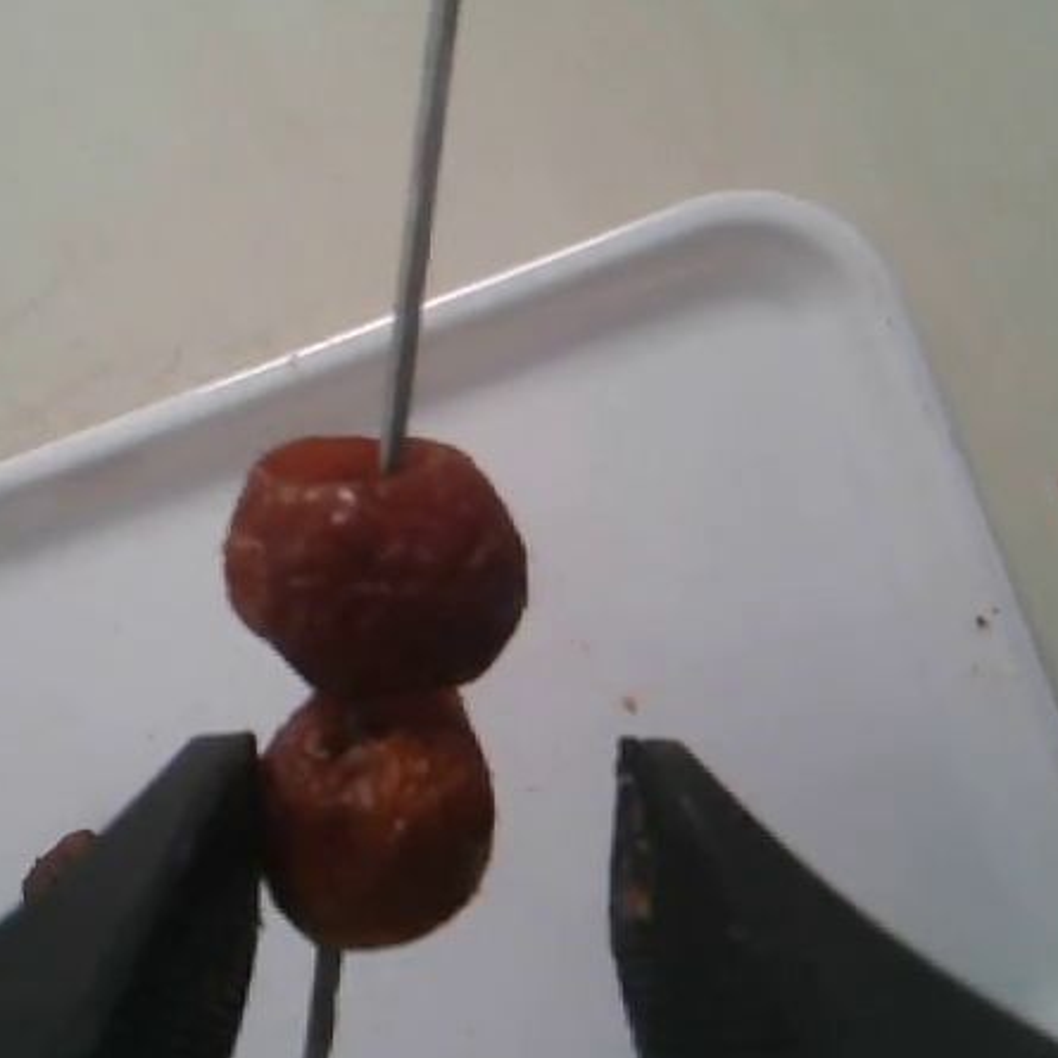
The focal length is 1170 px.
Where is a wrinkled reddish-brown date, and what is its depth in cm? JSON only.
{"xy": [381, 581], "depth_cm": 10.2}
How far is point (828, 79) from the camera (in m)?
0.237
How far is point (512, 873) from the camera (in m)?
0.241
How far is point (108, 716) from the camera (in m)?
0.250
